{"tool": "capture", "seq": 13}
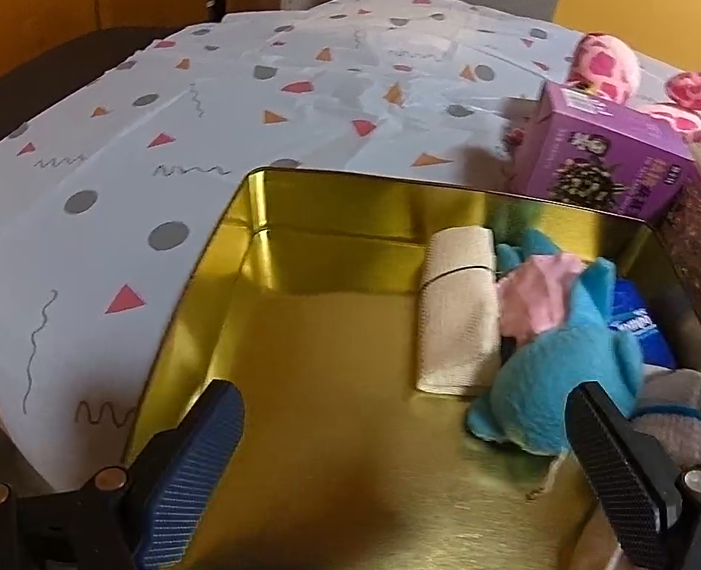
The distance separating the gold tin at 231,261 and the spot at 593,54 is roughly 35.1 cm.
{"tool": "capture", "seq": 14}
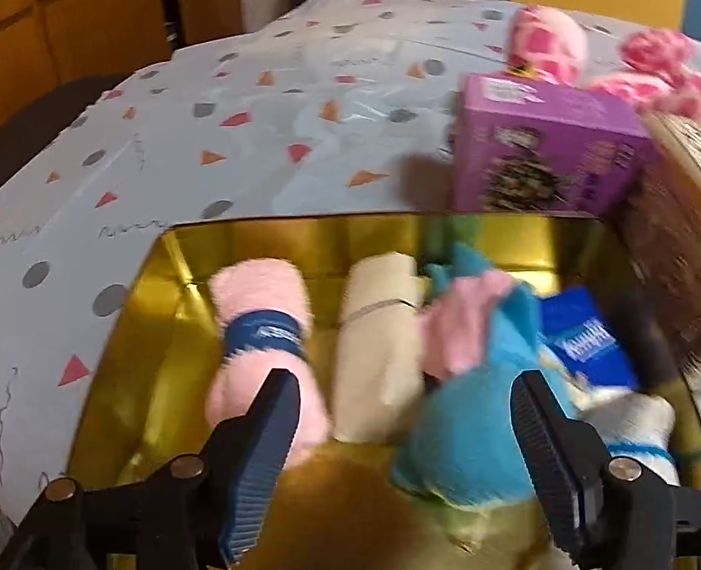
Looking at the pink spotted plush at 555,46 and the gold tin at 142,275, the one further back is the pink spotted plush.
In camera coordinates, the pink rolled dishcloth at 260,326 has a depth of 22.4 cm.
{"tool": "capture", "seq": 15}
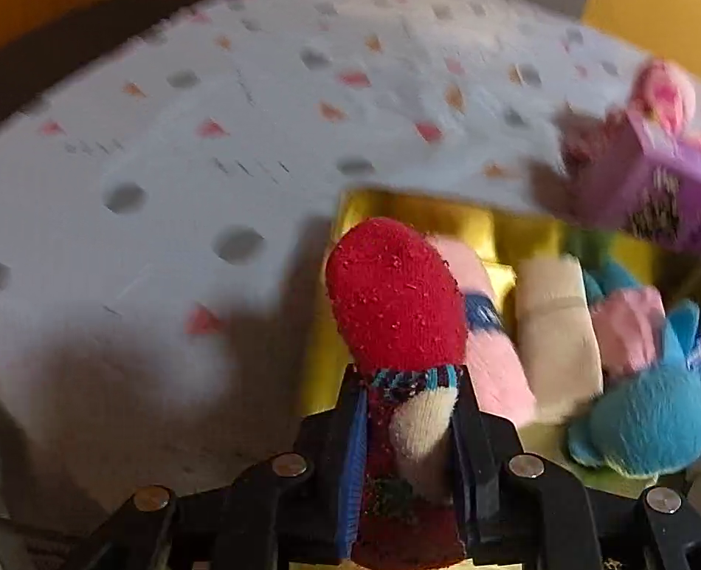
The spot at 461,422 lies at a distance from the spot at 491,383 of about 11.7 cm.
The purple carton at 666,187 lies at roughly 25.9 cm from the camera.
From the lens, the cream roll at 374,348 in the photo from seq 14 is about 22.0 cm away.
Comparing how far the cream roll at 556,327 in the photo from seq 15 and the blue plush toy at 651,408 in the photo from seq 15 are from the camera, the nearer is the blue plush toy.
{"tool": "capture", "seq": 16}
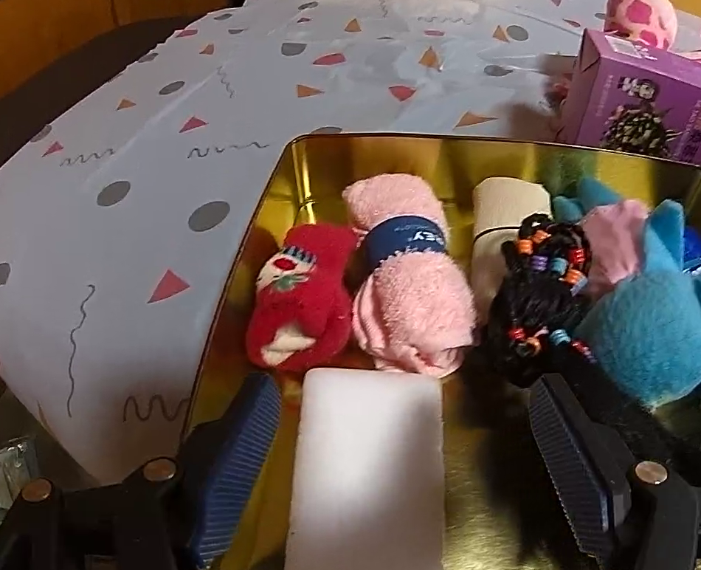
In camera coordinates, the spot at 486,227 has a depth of 23.8 cm.
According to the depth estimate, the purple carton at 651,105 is 23.1 cm from the camera.
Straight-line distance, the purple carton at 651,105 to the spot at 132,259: 35.6 cm.
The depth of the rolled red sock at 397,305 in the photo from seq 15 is 10.4 cm.
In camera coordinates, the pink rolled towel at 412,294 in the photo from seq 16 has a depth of 19.1 cm.
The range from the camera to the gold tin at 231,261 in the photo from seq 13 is 26.1 cm.
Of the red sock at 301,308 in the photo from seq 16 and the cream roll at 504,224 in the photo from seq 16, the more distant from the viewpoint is the cream roll.
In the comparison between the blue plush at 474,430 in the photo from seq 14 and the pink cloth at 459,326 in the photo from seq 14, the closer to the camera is the blue plush.
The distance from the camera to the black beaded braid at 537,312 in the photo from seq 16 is 17.1 cm.
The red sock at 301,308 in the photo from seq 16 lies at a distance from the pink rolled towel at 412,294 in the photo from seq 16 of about 4.7 cm.
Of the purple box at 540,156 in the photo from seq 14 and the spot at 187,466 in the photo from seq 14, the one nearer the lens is the spot at 187,466 in the photo from seq 14.
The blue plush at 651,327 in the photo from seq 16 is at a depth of 15.1 cm.
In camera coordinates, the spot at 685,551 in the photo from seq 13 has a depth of 4.7 cm.
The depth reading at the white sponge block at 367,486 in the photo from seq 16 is 15.5 cm.
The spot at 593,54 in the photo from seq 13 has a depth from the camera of 32.7 cm.
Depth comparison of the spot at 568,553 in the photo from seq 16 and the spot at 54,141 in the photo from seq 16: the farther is the spot at 54,141 in the photo from seq 16.
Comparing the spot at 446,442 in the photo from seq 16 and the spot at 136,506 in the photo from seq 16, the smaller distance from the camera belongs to the spot at 136,506 in the photo from seq 16.
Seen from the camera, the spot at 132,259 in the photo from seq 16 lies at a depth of 27.5 cm.
